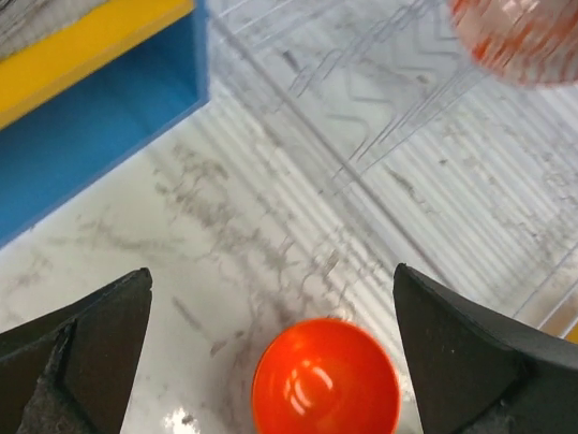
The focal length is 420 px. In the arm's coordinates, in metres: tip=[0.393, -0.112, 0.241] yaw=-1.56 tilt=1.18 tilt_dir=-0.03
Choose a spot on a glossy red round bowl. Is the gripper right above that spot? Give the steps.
Glossy red round bowl: at (326, 400)
Spot straight below the gripper: (249, 324)
Offset right in the image ≈ 0.061 m
Offset up in the image ≈ -0.060 m
Image right, in the arm's axes = (cos(yaw), sin(yaw)) = (cos(-1.56), sin(-1.56)) = (0.011, -1.000)
Image up, in the arm's axes = (-sin(yaw), cos(yaw)) = (1.000, 0.011)
Move = offset right · image right + offset up · image up = 0.061 · (0.011, -1.000) + (-0.060) · (1.000, 0.011) = (-0.059, -0.062) m
New position = tip + move = (0.393, -0.112) + (-0.059, -0.062) = (0.334, -0.174) m
Length of the move = √((-0.059)² + (-0.062)²) = 0.086 m
Lined up (within 0.02 m)? 0.086 ≥ 0.02, so no
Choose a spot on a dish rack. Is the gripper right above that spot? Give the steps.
Dish rack: at (469, 177)
Spot straight below the gripper: (249, 324)
Offset right in the image ≈ 0.230 m
Offset up in the image ≈ 0.153 m
Image right, in the arm's axes = (cos(yaw), sin(yaw)) = (cos(-1.56), sin(-1.56)) = (0.011, -1.000)
Image up, in the arm's axes = (-sin(yaw), cos(yaw)) = (1.000, 0.011)
Move = offset right · image right + offset up · image up = 0.230 · (0.011, -1.000) + 0.153 · (1.000, 0.011) = (0.156, -0.228) m
New position = tip + move = (0.393, -0.112) + (0.156, -0.228) = (0.549, -0.340) m
Length of the move = √(0.156² + (-0.228)²) = 0.276 m
Lined up (within 0.02 m)? 0.276 ≥ 0.02, so no
